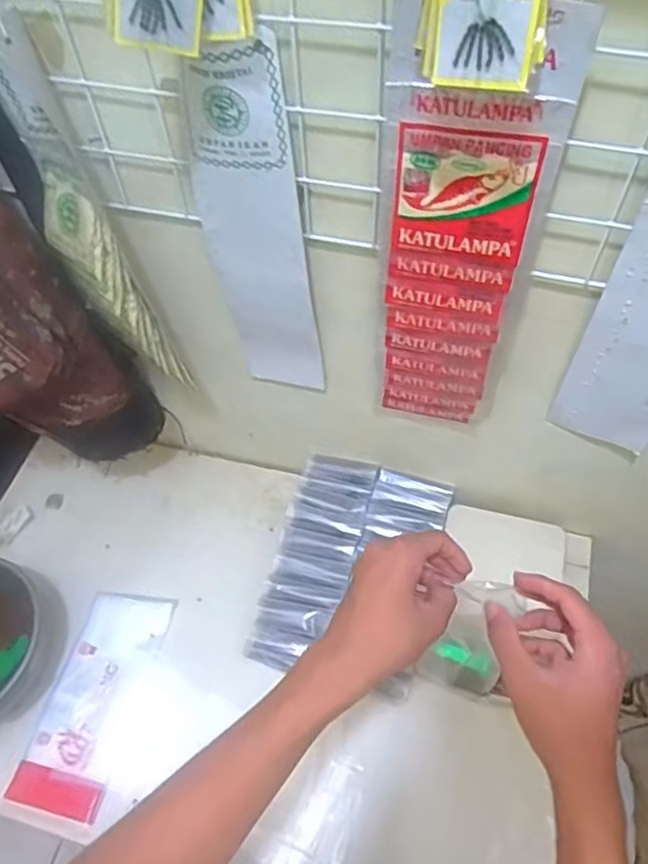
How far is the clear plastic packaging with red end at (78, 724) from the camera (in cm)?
76.4
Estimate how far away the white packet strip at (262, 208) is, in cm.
59.1
